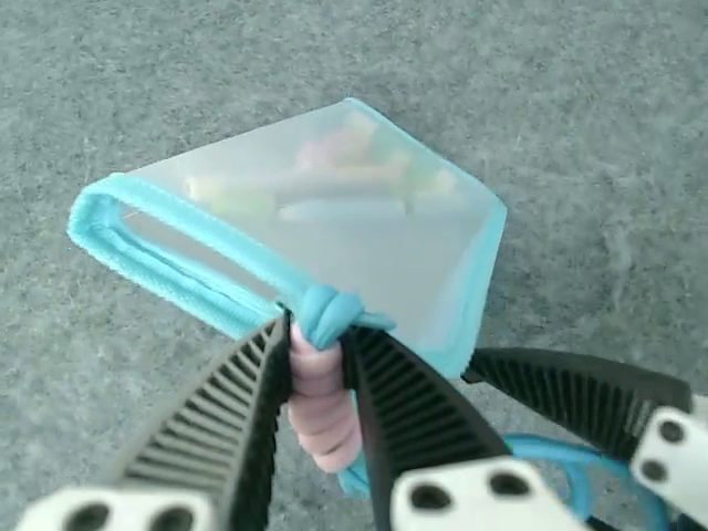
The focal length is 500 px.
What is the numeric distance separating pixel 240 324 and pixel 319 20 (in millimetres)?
238

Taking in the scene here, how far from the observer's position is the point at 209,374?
0.11 m

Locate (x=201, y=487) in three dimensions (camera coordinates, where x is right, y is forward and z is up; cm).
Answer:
(-2.2, 7.7, -3.4)

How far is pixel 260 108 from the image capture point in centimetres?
29.9

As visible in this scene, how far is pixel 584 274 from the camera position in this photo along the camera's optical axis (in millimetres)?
278

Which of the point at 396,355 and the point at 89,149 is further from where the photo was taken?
the point at 89,149

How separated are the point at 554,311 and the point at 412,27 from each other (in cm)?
19.0

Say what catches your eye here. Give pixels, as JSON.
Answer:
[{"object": "pouch", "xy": [365, 245]}]

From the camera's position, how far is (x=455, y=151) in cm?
28.7

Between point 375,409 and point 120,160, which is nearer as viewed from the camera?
point 375,409

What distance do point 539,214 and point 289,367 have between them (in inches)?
8.16

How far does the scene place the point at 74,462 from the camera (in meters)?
0.24

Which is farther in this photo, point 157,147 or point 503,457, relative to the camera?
point 157,147

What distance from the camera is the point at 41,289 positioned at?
26.4cm

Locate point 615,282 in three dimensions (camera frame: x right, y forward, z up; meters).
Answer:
(0.149, 0.279, -0.011)

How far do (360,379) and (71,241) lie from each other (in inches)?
8.84

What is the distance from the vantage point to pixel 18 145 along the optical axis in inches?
11.31

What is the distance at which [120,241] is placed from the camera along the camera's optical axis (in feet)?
0.51
